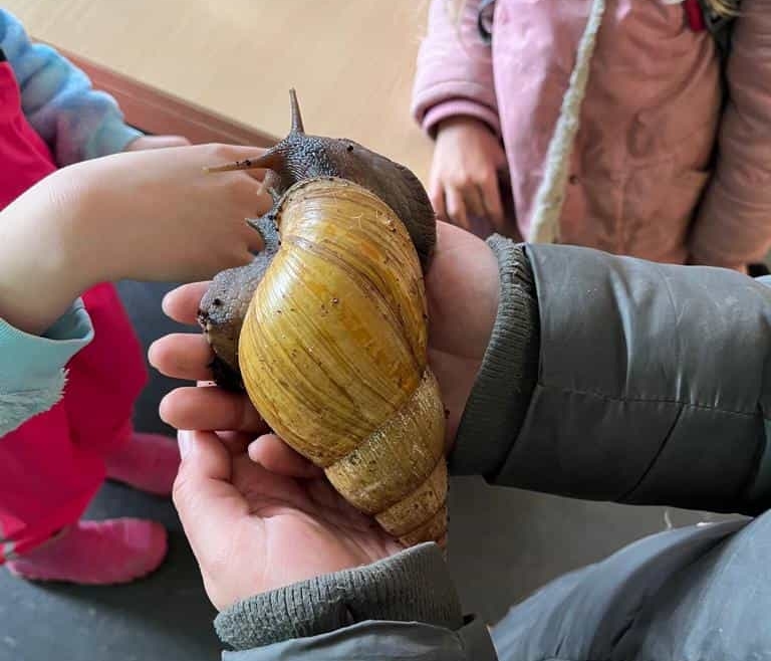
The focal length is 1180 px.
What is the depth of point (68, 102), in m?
0.778
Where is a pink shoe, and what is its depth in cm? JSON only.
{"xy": [96, 553], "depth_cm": 89.0}
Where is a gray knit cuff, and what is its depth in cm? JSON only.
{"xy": [348, 600], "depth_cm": 49.4}
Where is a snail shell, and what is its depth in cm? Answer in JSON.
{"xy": [349, 355], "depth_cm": 52.6}
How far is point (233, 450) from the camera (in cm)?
61.6
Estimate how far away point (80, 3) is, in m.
0.817
